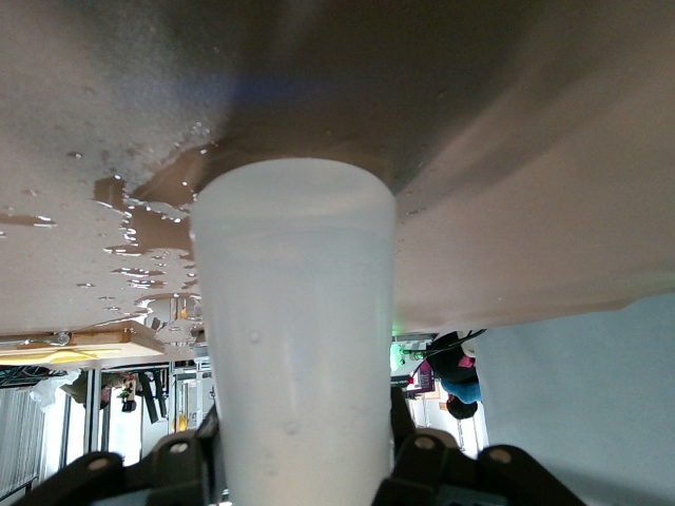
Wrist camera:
what is distance between the spot at <176, 95> and the spot at <301, 157>
Give it in millimetres. Roughly is fine. Leave out the unit.
39
What distance separates the spot at <417, 98> from the camera in millimetres? Roughly is fine. Leave out the unit.
95
What's the camera depth reading for the spot at <301, 449> in millimetres? Roughly is fine. Leave out the unit.
112
The spot at <528, 19> — depth in millimetres? Roughly is fine. Leave out the unit.
74
In this image, is the spot at <180, 230> over 340 millimetres away from the camera? (yes/no)
no
Judging from the image, how far is the spot at <301, 449> from the spot at <528, 19> in millimetres? Roughly is fine. Leave out the unit.
113
Work out how far the spot at <417, 98> is from the spot at <633, 212>. Give it in millimetres. Roughly is fine. Leave out the unit.
165
